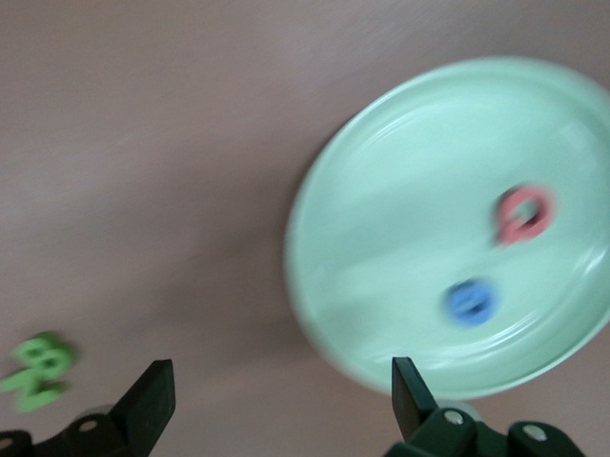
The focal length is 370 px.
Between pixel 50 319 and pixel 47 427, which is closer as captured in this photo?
pixel 50 319

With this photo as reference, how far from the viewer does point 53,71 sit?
200 mm

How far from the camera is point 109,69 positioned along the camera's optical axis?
7.87 inches

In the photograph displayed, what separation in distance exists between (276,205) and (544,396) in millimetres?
238

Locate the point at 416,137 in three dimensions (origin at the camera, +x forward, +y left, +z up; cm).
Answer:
(20.7, -6.1, 5.2)

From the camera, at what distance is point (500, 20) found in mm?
193

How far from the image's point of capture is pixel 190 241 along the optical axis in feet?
0.75

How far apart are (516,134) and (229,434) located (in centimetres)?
28.1

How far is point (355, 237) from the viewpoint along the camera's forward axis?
0.23m

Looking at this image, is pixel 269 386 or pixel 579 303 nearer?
pixel 579 303

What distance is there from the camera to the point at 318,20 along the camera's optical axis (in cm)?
19.3

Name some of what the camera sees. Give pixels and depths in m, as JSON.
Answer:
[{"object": "blue letter", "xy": [471, 301], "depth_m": 0.233}, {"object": "pink letter", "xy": [522, 213], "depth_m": 0.219}]

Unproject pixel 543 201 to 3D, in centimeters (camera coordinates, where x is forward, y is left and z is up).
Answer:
(21.5, -13.9, 1.7)

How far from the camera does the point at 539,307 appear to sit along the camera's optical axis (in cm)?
23.6

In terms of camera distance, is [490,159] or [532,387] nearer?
[490,159]

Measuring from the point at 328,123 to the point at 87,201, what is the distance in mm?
152

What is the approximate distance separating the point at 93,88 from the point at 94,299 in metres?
0.13

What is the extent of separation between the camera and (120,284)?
0.782 feet
